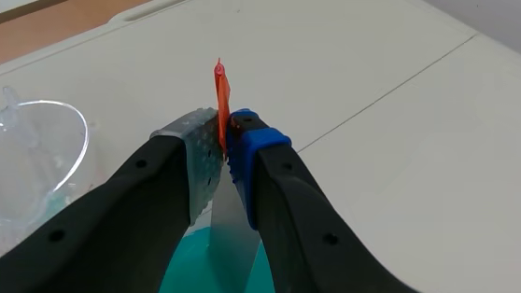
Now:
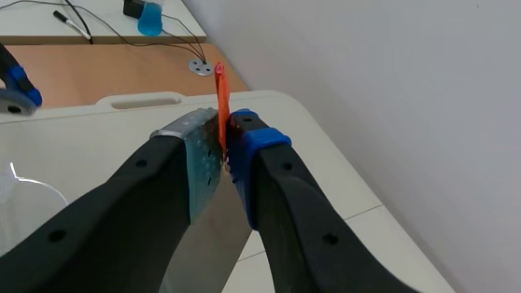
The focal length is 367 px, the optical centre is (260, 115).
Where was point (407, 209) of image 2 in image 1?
[506, 39]
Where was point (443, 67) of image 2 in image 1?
out of view
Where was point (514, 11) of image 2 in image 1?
out of view
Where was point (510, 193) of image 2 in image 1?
out of view
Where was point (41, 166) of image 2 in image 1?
[64, 100]
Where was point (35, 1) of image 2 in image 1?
out of view
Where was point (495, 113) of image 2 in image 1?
out of view
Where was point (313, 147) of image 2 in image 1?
out of view
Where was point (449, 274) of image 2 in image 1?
out of view
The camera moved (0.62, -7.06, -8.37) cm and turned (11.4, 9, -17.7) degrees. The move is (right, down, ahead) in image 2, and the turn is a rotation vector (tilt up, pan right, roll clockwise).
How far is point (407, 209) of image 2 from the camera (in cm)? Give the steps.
Same point in image 1: (506, 39)
Lens distortion: small
Corrected for the turn = (506, 39) rotated by (-11.4, -9, 17.7) degrees = (430, 178)
Disparity in y = 178 - 209 = -31 px
Pixels from centre = 178 - 115 = 63 px
Depth = (focal length * move down - pixels from centre * move ahead) / disparity = (367 * (-7.06) - 63 * (-8.37)) / (-31) = (-2591.02 - (-527.31)) / (-31) = -2063.71 / (-31) = 66.6 cm
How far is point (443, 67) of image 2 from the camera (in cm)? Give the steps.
Same point in image 1: out of view, so can't triangulate
Estimated depth ~ 58.0 cm
